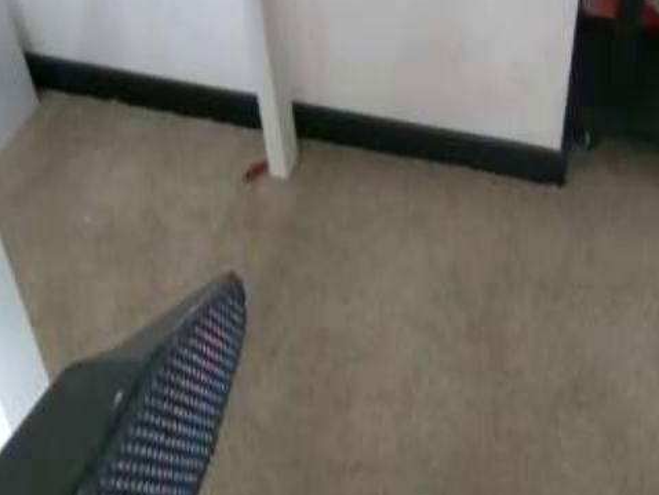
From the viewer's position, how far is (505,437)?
2.455 ft

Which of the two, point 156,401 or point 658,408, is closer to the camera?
point 156,401

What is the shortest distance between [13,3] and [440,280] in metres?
0.76

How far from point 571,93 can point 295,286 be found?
0.48 metres

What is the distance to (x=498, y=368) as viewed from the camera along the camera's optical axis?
80.5cm

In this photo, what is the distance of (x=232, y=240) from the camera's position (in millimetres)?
976

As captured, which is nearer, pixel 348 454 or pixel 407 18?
pixel 348 454

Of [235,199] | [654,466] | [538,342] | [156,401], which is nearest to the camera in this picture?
[156,401]

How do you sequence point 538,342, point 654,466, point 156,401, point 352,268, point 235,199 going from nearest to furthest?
point 156,401 → point 654,466 → point 538,342 → point 352,268 → point 235,199

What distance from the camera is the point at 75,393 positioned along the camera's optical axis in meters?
0.10

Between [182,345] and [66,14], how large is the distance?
1.13 metres

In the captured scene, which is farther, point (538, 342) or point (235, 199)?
point (235, 199)

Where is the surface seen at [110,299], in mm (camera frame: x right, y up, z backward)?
(-272, -50, -930)

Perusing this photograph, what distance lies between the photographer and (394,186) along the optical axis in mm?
1015

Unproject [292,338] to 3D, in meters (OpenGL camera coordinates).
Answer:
(-0.040, -0.086, -0.863)

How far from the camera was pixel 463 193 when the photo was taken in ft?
3.27

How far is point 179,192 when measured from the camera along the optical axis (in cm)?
104.3

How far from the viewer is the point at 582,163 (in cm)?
101.3

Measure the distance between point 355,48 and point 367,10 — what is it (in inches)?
2.18

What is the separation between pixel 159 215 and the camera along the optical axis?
3.342 feet

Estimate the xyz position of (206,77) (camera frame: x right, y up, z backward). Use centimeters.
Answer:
(-18.9, 20.2, -111.6)

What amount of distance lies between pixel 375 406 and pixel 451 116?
375 mm

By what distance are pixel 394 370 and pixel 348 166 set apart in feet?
1.03
